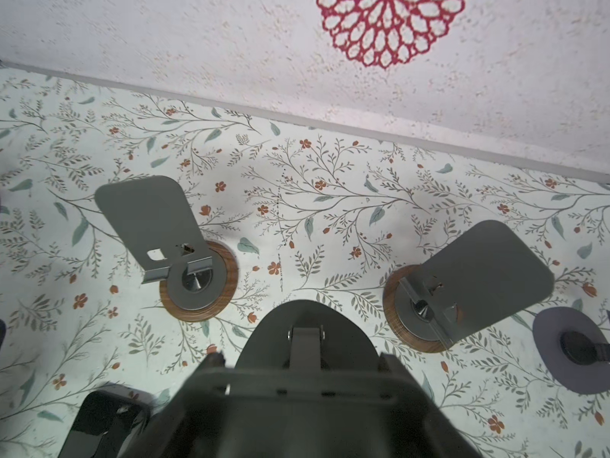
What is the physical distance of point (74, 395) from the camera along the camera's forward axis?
27.2cm

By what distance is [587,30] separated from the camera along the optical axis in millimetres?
278

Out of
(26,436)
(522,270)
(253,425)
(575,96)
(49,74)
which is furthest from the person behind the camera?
(49,74)

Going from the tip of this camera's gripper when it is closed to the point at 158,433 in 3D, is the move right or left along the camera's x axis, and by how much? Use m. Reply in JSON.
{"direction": "left", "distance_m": 0.032}

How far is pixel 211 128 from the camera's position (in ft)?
1.363

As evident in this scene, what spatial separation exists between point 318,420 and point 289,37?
0.413 metres

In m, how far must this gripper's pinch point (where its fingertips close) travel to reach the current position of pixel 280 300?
0.220

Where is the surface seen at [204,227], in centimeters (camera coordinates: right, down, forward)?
(-13.8, -0.3, 34.8)

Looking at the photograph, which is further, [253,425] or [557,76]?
[557,76]

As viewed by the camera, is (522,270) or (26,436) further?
(26,436)

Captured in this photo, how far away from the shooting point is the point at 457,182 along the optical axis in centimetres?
38.0

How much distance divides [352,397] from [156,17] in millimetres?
503

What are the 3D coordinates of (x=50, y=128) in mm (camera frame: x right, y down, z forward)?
(-420, -156, 412)

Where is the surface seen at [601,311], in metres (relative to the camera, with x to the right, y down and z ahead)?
(0.354, 0.092, 0.312)

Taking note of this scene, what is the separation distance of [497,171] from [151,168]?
523mm

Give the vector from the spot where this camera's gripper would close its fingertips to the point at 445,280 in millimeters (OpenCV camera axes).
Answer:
(132, -4, 144)

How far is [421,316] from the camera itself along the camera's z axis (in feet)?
0.967

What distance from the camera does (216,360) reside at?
9.0 centimetres

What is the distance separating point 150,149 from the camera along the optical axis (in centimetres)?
39.8

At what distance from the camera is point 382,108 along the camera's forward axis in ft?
1.372

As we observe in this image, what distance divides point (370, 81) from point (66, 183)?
1.556ft

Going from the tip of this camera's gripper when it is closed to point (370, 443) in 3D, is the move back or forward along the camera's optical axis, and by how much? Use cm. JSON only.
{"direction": "back", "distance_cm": 3.3}

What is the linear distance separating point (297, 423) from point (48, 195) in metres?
0.483

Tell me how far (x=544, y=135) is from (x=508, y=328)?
11.42 inches

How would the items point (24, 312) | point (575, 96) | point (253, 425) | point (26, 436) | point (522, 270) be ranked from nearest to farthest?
1. point (253, 425)
2. point (522, 270)
3. point (26, 436)
4. point (24, 312)
5. point (575, 96)

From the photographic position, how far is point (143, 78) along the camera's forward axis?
463 mm

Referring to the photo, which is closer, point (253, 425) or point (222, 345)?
point (253, 425)
